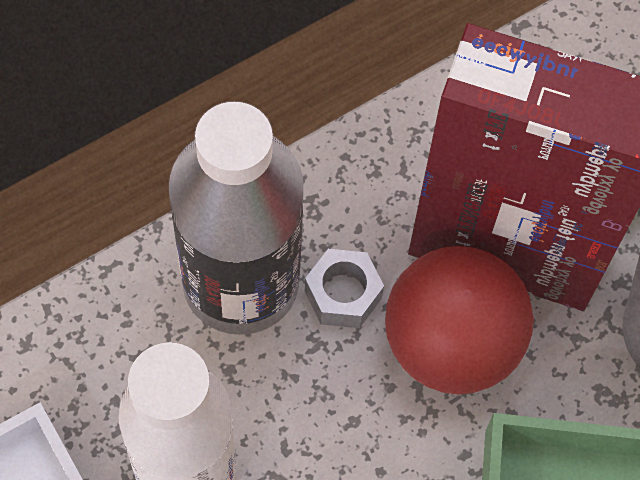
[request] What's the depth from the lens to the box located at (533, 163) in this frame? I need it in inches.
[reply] 24.5
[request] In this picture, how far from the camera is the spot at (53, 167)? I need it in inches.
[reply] 56.0
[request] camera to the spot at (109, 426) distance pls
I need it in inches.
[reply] 27.9
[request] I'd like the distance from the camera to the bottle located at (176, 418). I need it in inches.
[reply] 22.3
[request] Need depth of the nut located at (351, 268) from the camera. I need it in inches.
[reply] 28.8
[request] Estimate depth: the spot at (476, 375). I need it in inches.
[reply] 26.5
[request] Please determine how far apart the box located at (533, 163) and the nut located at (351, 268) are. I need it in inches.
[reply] 5.4
